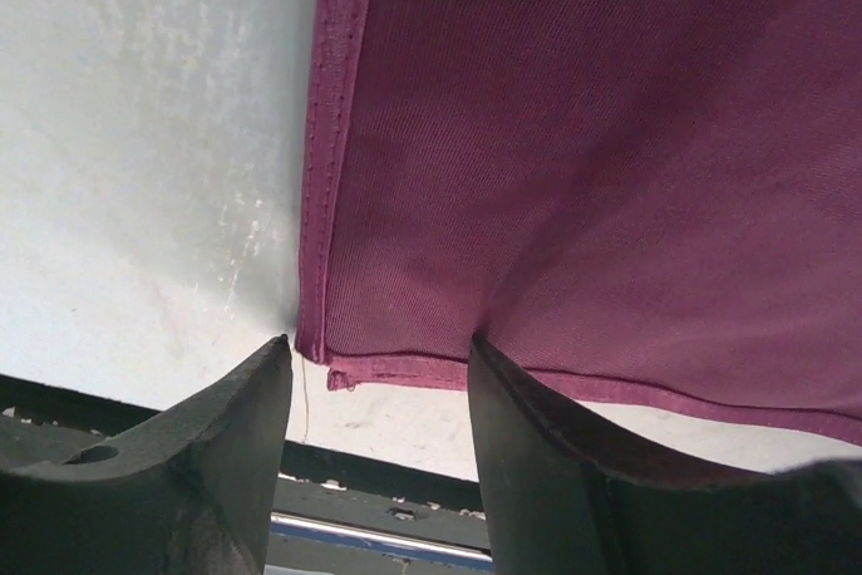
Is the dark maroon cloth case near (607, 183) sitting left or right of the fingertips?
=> right
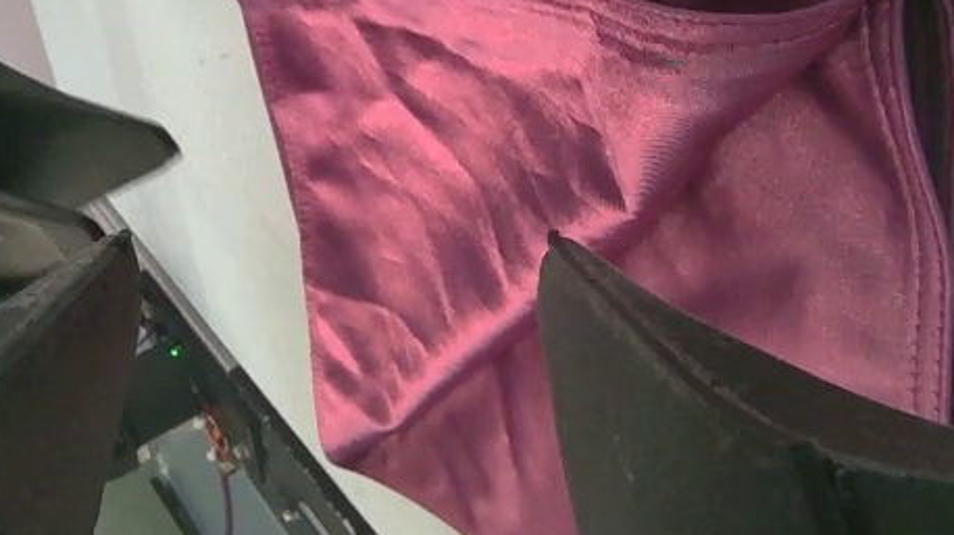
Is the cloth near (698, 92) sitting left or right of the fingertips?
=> right
